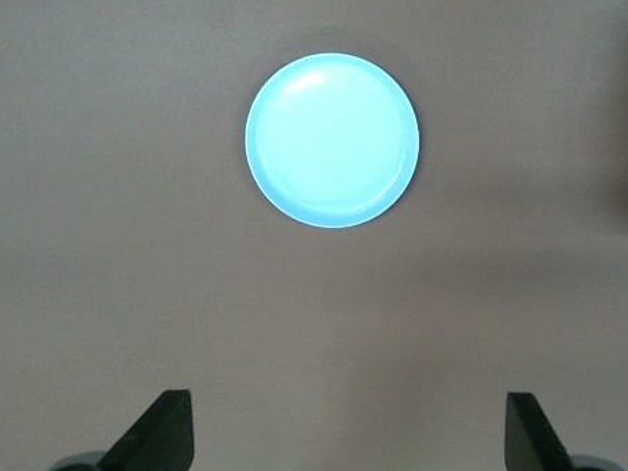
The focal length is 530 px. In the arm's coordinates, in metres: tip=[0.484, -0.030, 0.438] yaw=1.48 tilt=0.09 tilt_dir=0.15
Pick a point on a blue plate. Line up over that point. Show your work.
Blue plate: at (333, 143)
Spot straight below the gripper: (364, 208)
Error right in the picture: about -0.033 m
Error up in the picture: about 0.071 m
Picture right, in the arm's axes = (cos(yaw), sin(yaw)) = (cos(1.48), sin(1.48)) = (0.091, 0.996)
Picture up, in the arm's axes = (-sin(yaw), cos(yaw)) = (-0.996, 0.091)
Move = error right * picture right + error up * picture up = -0.033 * (0.091, 0.996) + 0.071 * (-0.996, 0.091) = (-0.074, -0.026) m
New position = tip + move = (0.484, -0.030) + (-0.074, -0.026) = (0.410, -0.056) m
Distance to move = sqrt((-0.074)^2 + (-0.026)^2) = 0.078 m
Already lined up (within 0.02 m)? 0.078 >= 0.02, so no
